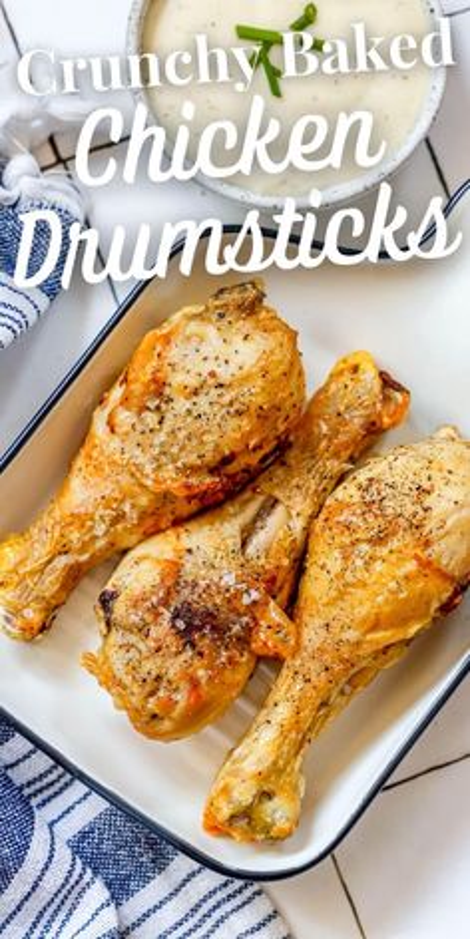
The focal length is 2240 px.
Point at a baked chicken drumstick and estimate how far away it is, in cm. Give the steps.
Location: (232, 567)
Edges: (128, 711), (379, 373)
Size in the image = √((379 − 128)² + (711 − 373)²) = 421 px
Real size ≈ 12.5 cm
Depth = focal length × real size / size in the image = 2240 × 12.5 / 421 = 66.5 cm
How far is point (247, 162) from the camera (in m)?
0.696
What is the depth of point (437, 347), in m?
0.698
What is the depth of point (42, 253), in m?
0.709
